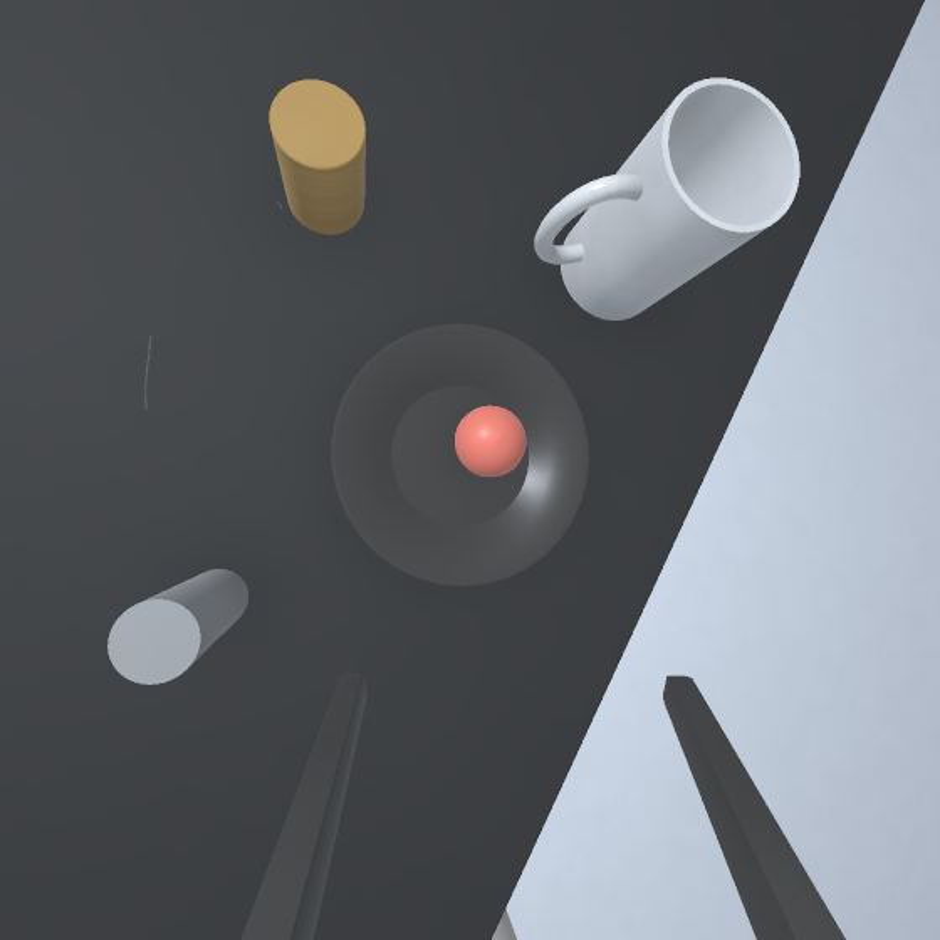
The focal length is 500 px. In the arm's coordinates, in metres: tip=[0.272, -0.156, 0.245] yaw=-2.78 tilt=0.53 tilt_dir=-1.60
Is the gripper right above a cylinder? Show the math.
Cylinder: pixel (175, 626)
Spot straight below the gripper: (424, 578)
Error right in the picture ≈ -0.101 m
Error up in the picture ≈ -0.005 m
Picture right, in the arm's axes = (cos(yaw), sin(yaw)) = (cos(-2.78), sin(-2.78)) = (-0.935, -0.354)
Picture up, in the arm's axes = (-sin(yaw), cos(yaw)) = (0.354, -0.935)
Move = error right × picture right + error up × picture up = -0.101 × (-0.935, -0.354) + (-0.005) × (0.354, -0.935) = (0.093, 0.040) m
Goal = tip + move = (0.272, -0.156) + (0.093, 0.040) = (0.365, -0.116) m
Length of the move = √(0.093² + 0.040²) = 0.101 m
Lined up (within 0.02 m)? 0.101 ≥ 0.02, so no
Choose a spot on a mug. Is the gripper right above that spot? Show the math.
Mug: pixel (657, 219)
Spot straight below the gripper: (424, 578)
Error right in the picture ≈ 0.097 m
Error up in the picture ≈ 0.172 m
Picture right, in the arm's axes = (cos(yaw), sin(yaw)) = (cos(-2.78), sin(-2.78)) = (-0.935, -0.354)
Picture up, in the arm's axes = (-sin(yaw), cos(yaw)) = (0.354, -0.935)
Move = error right × picture right + error up × picture up = 0.097 × (-0.935, -0.354) + 0.172 × (0.354, -0.935) = (-0.030, -0.195) m
Goal = tip + move = (0.272, -0.156) + (-0.030, -0.195) = (0.242, -0.351) m
Length of the move = √((-0.030)² + (-0.195)²) = 0.197 m
Lined up (within 0.02 m)? 0.197 ≥ 0.02, so no
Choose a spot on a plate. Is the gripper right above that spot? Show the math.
Plate: pixel (423, 472)
Spot straight below the gripper: (424, 578)
Error right in the picture ≈ 0.001 m
Error up in the picture ≈ 0.059 m
Picture right, in the arm's axes = (cos(yaw), sin(yaw)) = (cos(-2.78), sin(-2.78)) = (-0.935, -0.354)
Picture up, in the arm's axes = (-sin(yaw), cos(yaw)) = (0.354, -0.935)
Move = error right × picture right + error up × picture up = 0.001 × (-0.935, -0.354) + 0.059 × (0.354, -0.935) = (0.020, -0.056) m
Goal = tip + move = (0.272, -0.156) + (0.020, -0.056) = (0.292, -0.212) m
Length of the move = √(0.020² + (-0.056)²) = 0.059 m
Lined up (within 0.02 m)? 0.059 ≥ 0.02, so no
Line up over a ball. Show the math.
Ball: pixel (490, 442)
Spot straight below the gripper: (424, 578)
Error right in the picture ≈ 0.031 m
Error up in the picture ≈ 0.073 m
Picture right, in the arm's axes = (cos(yaw), sin(yaw)) = (cos(-2.78), sin(-2.78)) = (-0.935, -0.354)
Picture up, in the arm's axes = (-sin(yaw), cos(yaw)) = (0.354, -0.935)
Move = error right × picture right + error up × picture up = 0.031 × (-0.935, -0.354) + 0.073 × (0.354, -0.935) = (-0.003, -0.079) m
Goal = tip + move = (0.272, -0.156) + (-0.003, -0.079) = (0.269, -0.235) m
Length of the move = √((-0.003)² + (-0.079)²) = 0.079 m
Lined up before moving (within 0.02 m)? 0.079 ≥ 0.02, so no
